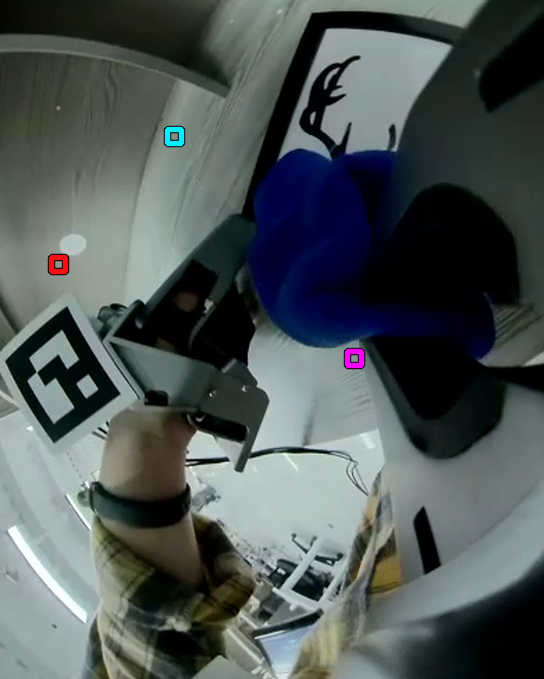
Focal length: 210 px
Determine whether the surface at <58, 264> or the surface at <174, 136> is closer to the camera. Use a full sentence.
The nearer to the camera, of the surface at <58, 264> and the surface at <174, 136>, is the surface at <174, 136>.
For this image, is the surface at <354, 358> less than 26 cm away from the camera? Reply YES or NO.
YES.
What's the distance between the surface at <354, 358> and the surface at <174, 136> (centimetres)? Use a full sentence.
From the surface at <354, 358> to the surface at <174, 136> it is 32.5 cm.
